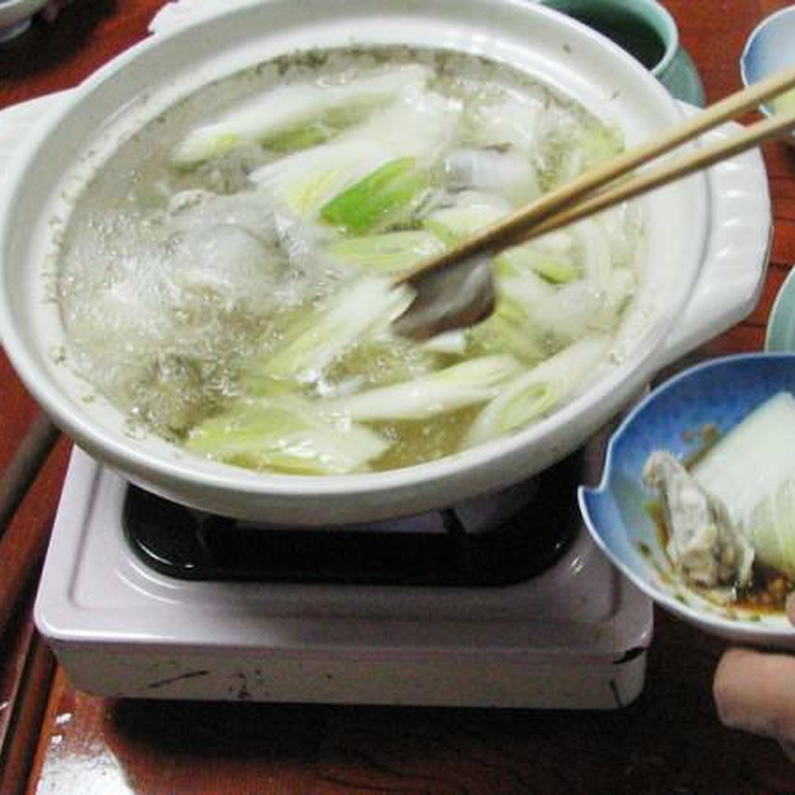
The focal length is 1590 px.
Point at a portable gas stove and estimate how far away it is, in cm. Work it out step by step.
Position in the image: (343, 605)
Opposite edges: (41, 589), (651, 615)
Apparent size = sqrt((651 - 41)^2 + (615 - 589)^2) = 611 px
Physical size ≈ 27.0 cm
Distance from the camera = focal length * physical size / apparent size = 1590 * 27.0 / 611 = 70.3 cm
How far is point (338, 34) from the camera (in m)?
0.800
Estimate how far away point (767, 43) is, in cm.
102.8
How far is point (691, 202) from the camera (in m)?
0.708
